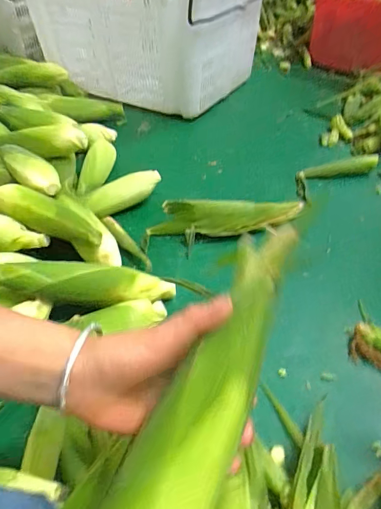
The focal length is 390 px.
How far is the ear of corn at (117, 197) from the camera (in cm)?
81.4
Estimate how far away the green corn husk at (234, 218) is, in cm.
75.5
